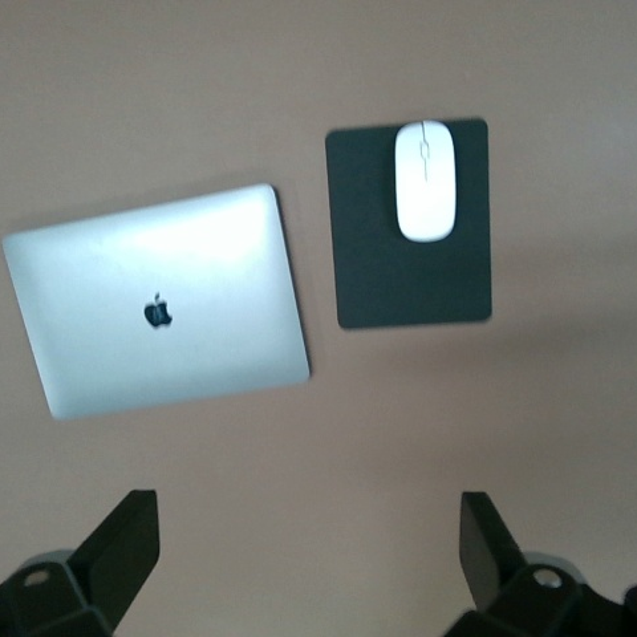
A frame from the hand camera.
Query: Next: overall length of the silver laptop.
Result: 12 inches.
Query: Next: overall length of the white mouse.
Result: 5 inches.
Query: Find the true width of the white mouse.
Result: 2 inches.
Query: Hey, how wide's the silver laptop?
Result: 8 inches.
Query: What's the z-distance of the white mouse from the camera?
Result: 20 inches.
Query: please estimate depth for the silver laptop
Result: 22 inches.
